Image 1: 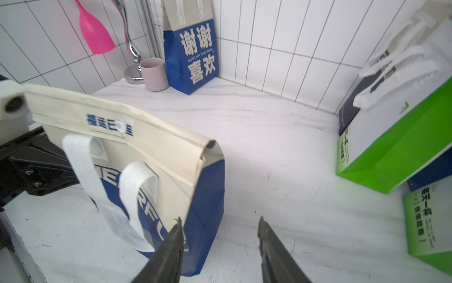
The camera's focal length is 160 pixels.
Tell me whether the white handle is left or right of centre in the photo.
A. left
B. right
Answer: A
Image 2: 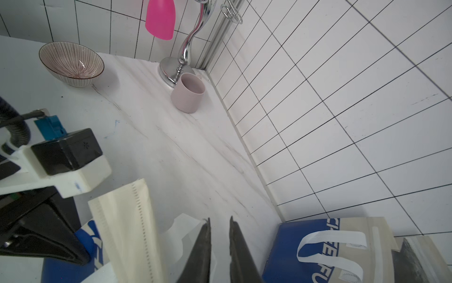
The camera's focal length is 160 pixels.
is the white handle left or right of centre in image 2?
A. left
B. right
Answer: B
